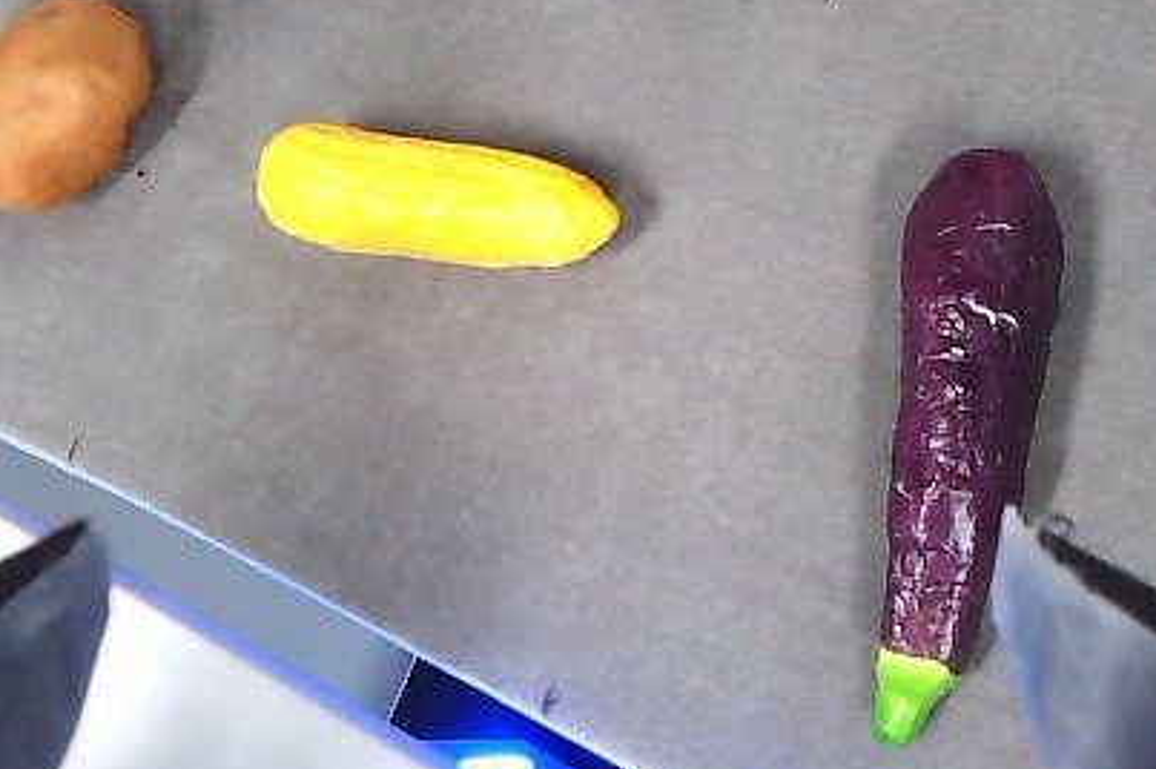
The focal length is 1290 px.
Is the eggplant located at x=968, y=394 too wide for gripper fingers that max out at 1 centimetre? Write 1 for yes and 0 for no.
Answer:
1
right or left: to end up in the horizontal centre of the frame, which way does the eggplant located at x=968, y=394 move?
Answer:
Left
